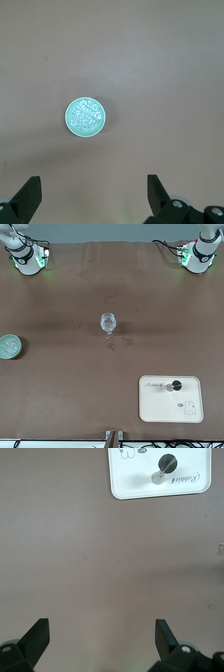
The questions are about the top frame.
(1) depth from camera for the bowl at (85,117)
a: 22.5 centimeters
b: 13.5 centimeters
c: 62.8 centimeters
d: 37.6 centimeters
Solution: c
(2) Depth ordering question: pixel (0,20) in front of pixel (223,196) relative to the camera?
a: No
b: Yes
Solution: b
(3) Find the distance between pixel (109,24) and the camera.
a: 43.6 centimeters
b: 62.4 centimeters
Solution: b
